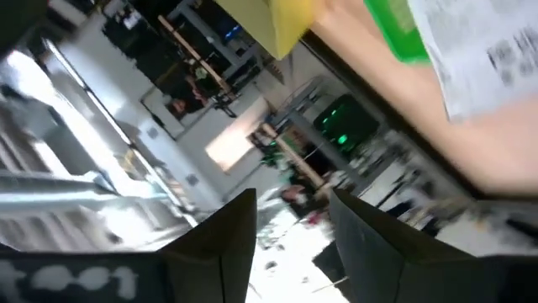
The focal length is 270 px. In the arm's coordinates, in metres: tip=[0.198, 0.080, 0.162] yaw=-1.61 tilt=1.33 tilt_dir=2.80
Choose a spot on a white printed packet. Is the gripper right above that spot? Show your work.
White printed packet: at (483, 46)
Where the gripper would land: (514, 14)
Gap right in the picture ≈ 0.005 m, after correcting for the viewing angle (in raw pixels, the point is left of the landing spot)
Gap up in the picture ≈ -0.017 m
Picture right, in the arm's axes = (cos(yaw), sin(yaw)) = (cos(-1.61), sin(-1.61)) = (-0.039, -0.999)
Picture up, in the arm's axes = (-sin(yaw), cos(yaw)) = (0.999, -0.039)
Move = gap right · picture right + gap up · picture up = 0.005 · (-0.039, -0.999) + (-0.017) · (0.999, -0.039) = (-0.017, -0.004) m
New position = tip + move = (0.198, 0.080) + (-0.017, -0.004) = (0.181, 0.076) m
Distance to move = √((-0.017)² + (-0.004)²) = 0.017 m
Lined up (within 0.02 m)? 0.017 < 0.02, so yes
